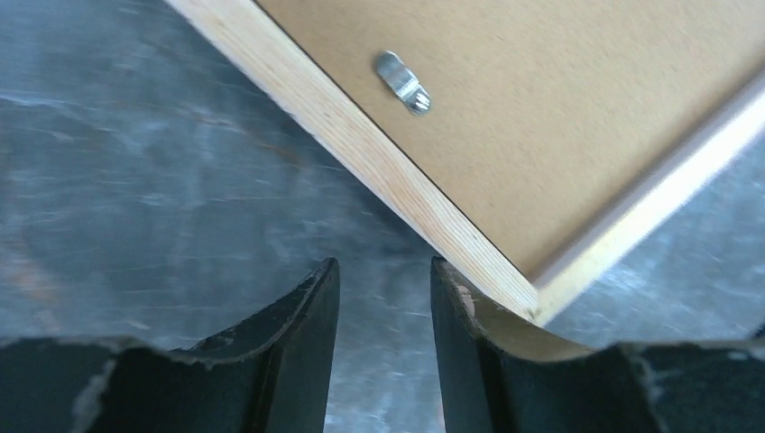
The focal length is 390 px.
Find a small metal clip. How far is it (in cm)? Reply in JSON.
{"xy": [394, 72], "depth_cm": 12.0}
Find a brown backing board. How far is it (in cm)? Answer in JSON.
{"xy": [572, 85], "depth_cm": 13.3}
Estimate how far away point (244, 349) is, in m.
0.068
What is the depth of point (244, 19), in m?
0.100
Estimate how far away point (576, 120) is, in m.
0.138
